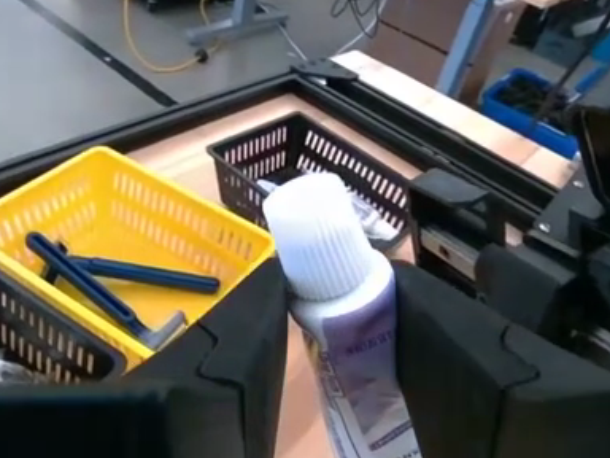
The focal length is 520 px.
Where should a robot be, left or right of the yellow bin at (99, 205), to push it away from the side edge of the picture it's nearest?
Left

To reach the yellow bin at (99, 205) from the image centre, should the gripper move away from or towards the image's left edge?
Towards

